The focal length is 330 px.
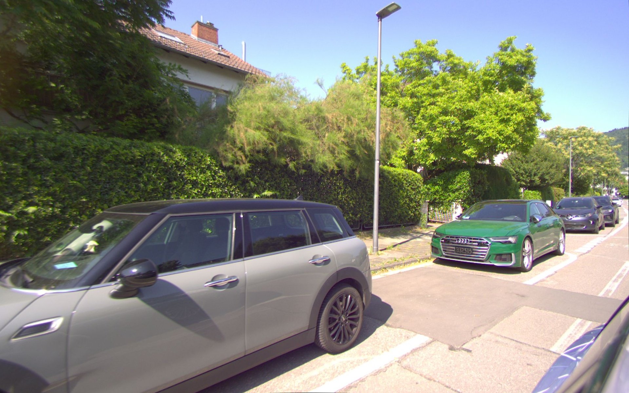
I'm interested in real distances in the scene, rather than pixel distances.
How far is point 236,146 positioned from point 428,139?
1177 cm

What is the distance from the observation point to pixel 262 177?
26.6 ft

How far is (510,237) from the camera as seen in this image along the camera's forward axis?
6379mm

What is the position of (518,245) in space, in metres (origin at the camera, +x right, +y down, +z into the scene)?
(4.00, 0.98, 6.25)

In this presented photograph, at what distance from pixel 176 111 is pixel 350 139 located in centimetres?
458

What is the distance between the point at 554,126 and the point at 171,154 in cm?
4875

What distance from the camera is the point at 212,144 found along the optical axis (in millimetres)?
7387

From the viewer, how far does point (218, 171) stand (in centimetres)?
757

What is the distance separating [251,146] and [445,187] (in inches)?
458

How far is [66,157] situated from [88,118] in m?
4.91

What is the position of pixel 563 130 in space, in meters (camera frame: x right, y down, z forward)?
(31.68, -7.51, 40.69)

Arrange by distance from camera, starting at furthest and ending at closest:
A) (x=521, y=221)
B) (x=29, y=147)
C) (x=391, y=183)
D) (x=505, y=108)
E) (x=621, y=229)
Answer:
1. (x=621, y=229)
2. (x=505, y=108)
3. (x=391, y=183)
4. (x=521, y=221)
5. (x=29, y=147)

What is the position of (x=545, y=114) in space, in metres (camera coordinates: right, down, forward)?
(11.49, -3.67, 15.91)

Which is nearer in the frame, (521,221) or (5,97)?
(521,221)

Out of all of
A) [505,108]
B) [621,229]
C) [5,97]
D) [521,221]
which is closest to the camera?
[521,221]

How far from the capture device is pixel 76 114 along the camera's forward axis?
878 centimetres

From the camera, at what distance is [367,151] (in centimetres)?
931

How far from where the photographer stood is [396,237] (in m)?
10.5

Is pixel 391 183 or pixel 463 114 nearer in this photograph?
pixel 391 183

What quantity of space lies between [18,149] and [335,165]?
23.2ft

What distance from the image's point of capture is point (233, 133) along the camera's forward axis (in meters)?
7.20

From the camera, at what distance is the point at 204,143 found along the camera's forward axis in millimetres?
7842

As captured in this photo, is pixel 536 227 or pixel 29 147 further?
pixel 536 227
